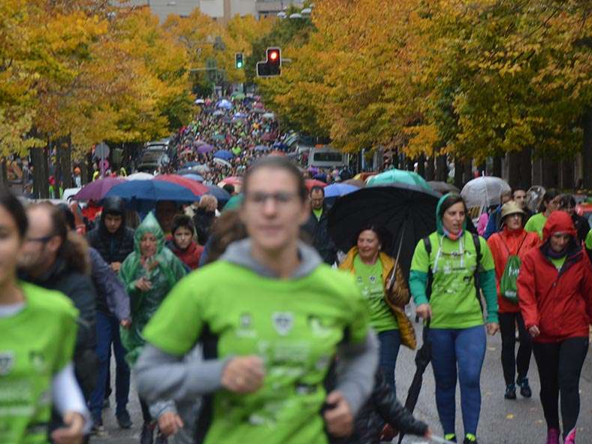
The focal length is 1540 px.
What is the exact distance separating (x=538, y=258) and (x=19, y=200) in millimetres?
6471

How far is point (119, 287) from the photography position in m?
9.81

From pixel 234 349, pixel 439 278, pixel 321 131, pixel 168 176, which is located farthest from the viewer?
pixel 321 131

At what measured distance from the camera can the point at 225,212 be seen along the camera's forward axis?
7.28m

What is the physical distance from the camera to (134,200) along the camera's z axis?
67.7 feet

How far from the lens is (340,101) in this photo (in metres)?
53.8

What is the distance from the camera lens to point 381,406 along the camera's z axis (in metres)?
7.05

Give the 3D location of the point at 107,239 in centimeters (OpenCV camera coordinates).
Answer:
(-151, 14, 1241)

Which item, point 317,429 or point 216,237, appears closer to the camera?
point 317,429

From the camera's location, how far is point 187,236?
12288 mm

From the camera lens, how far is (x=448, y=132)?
38476 millimetres

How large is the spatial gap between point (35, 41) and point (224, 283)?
1019 inches

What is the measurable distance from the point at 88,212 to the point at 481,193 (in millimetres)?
7387

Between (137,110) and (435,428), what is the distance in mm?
48573

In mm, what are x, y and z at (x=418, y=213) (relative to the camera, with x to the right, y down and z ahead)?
(960, -65, 12088)

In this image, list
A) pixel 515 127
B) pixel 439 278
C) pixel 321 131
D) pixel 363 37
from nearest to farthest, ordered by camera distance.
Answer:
pixel 439 278
pixel 515 127
pixel 363 37
pixel 321 131

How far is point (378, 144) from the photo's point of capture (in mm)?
54585

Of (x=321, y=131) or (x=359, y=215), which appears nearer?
(x=359, y=215)

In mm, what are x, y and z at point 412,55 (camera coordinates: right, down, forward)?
(3073, -4415, 40674)

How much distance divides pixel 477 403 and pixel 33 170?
35891 mm

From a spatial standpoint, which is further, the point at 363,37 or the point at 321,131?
the point at 321,131

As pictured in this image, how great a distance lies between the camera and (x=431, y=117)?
39731mm

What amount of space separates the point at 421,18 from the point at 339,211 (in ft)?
91.1
